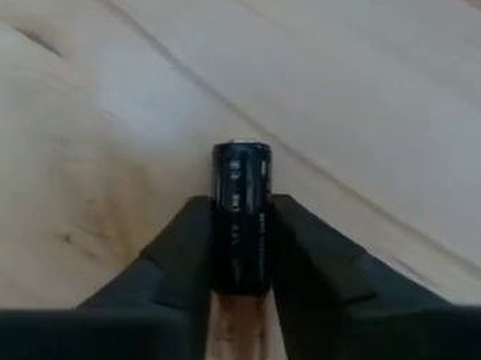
[request] How long is the small battery, measured along its longest visible side? Use a full sentence.
[reply] Measured end to end, the small battery is approximately 3.2cm.
[request] What's the actual width across the small battery? Use a full sentence.
[reply] The small battery is roughly 1.1cm across.
[request] camera to the small battery distance pls
Use a full sentence.
[reply] From the lens, the small battery is about 9.4cm away.
